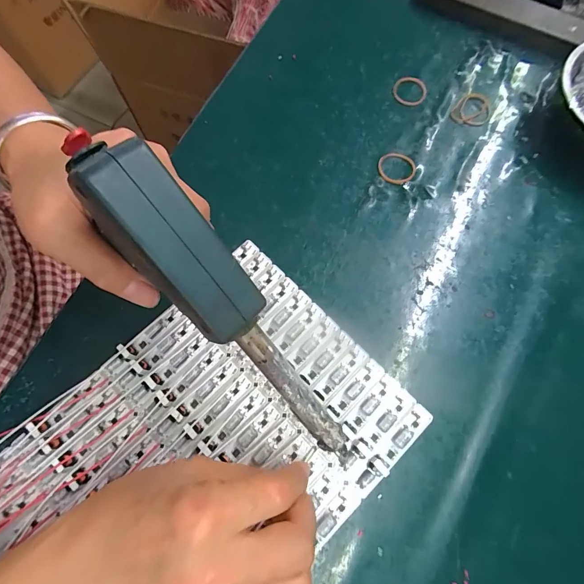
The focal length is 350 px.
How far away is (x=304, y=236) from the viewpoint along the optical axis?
290mm

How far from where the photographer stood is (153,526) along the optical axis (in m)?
0.155

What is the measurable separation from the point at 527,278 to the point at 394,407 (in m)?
0.147

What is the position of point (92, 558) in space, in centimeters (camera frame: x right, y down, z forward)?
(-9.3, 12.5, 15.8)

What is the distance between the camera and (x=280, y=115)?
0.331 m

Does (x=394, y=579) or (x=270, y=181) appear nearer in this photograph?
(x=394, y=579)

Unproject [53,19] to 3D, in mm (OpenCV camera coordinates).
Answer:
(-781, -892, 1146)

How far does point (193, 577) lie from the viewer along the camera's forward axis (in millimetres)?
144

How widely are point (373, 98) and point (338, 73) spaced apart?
0.044 meters

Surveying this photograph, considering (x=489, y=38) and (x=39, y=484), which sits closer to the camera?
(x=39, y=484)

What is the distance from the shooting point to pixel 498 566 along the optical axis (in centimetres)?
21.8

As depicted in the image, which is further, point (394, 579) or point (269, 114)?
point (269, 114)

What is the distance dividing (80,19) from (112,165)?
880 mm

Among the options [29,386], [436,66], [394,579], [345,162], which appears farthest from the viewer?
[436,66]

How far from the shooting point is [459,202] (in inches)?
11.77

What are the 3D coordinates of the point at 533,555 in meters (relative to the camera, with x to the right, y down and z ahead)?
(0.151, 0.166, 0.219)

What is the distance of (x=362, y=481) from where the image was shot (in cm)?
22.9

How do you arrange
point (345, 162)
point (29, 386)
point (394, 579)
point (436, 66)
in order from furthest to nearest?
point (436, 66) > point (345, 162) > point (29, 386) > point (394, 579)

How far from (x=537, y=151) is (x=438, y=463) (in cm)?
27.8

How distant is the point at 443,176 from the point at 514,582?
0.967 feet

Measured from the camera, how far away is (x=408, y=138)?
0.322 m

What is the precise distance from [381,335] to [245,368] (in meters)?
0.105

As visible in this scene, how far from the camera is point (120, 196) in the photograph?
118mm
